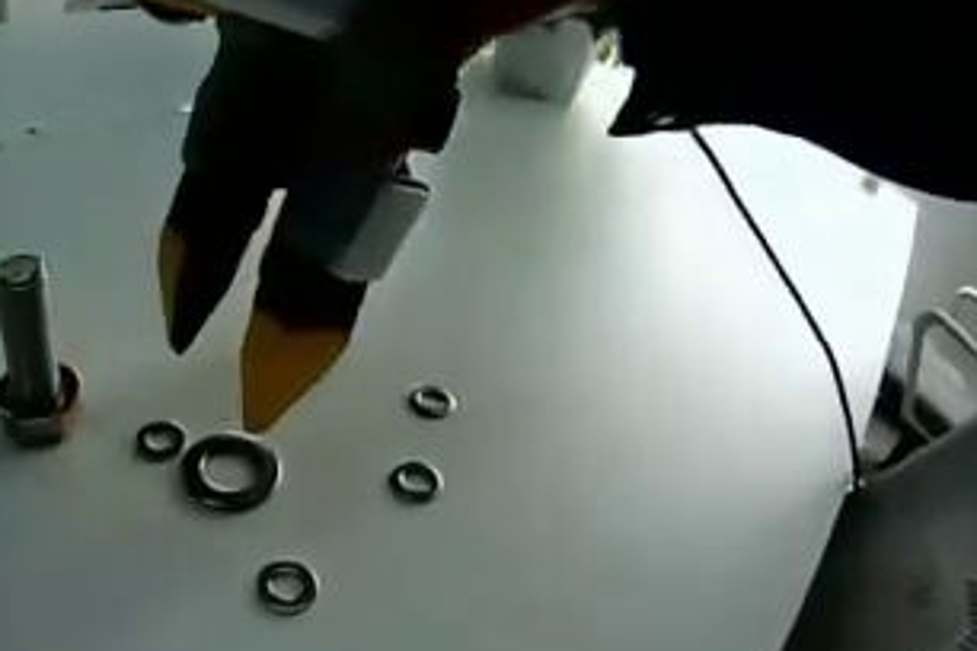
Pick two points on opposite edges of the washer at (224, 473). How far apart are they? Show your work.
True size ~ 3.5 cm
Edge pixels: (183, 473), (279, 473)
Size in the image = 279 - 183 = 96 px
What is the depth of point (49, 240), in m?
0.324
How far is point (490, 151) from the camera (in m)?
0.631
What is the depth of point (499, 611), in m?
0.218
